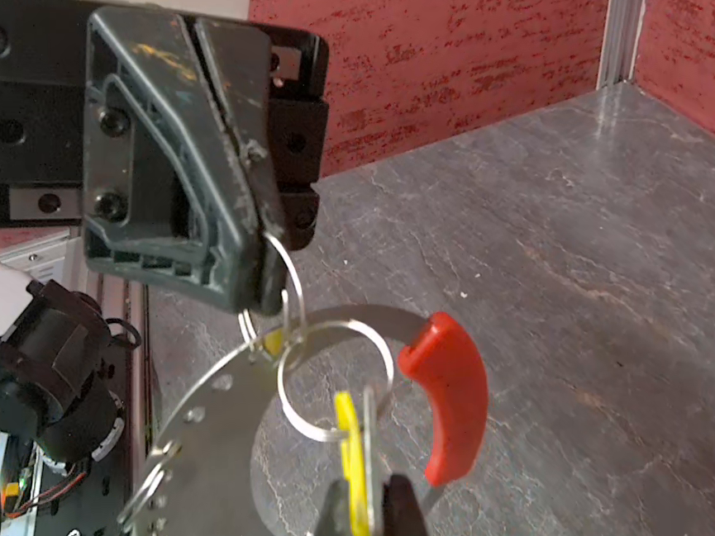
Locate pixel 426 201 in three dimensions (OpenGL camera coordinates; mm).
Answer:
(84, 80, -678)

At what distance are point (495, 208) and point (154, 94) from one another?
0.577 m

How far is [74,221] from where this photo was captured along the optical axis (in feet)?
0.559

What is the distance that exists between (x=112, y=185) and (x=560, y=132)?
702 mm

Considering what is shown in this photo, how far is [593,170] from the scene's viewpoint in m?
0.677

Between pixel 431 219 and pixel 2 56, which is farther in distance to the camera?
pixel 431 219

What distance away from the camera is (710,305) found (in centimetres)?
52.5

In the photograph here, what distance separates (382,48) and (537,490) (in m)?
0.515

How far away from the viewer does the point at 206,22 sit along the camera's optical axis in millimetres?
137

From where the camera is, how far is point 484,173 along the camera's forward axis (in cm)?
70.1

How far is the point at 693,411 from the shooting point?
0.461 metres

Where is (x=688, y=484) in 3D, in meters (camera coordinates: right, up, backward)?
(0.241, -0.144, -0.426)

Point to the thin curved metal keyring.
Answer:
(200, 487)

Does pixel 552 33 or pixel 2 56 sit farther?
pixel 552 33

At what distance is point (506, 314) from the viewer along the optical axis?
1.798 ft

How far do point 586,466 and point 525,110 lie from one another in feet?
1.817

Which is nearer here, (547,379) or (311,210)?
(311,210)

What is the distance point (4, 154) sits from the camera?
143 mm
